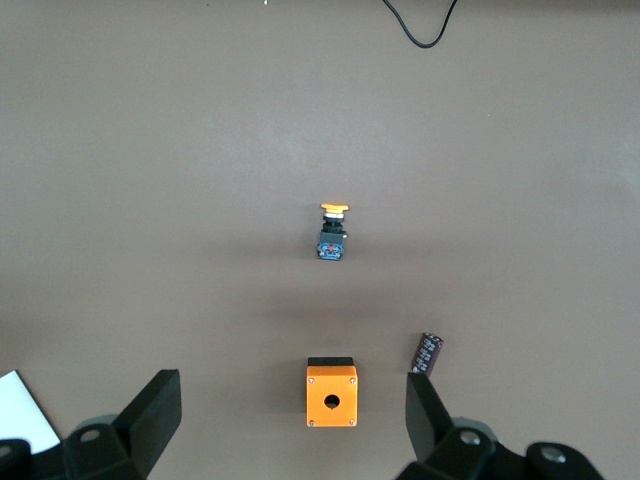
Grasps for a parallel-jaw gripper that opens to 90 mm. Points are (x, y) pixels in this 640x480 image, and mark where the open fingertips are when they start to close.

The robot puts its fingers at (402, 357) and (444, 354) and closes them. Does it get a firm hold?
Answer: Yes

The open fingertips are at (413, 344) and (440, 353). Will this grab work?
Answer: Yes

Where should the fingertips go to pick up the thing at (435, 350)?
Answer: [[415, 370], [438, 327]]

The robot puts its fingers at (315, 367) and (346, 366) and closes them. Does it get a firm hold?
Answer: No

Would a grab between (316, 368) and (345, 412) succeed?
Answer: No

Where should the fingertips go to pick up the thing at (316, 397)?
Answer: [[301, 390], [361, 389]]

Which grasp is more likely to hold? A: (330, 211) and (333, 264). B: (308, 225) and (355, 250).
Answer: B

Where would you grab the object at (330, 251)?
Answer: [[313, 229], [351, 233]]

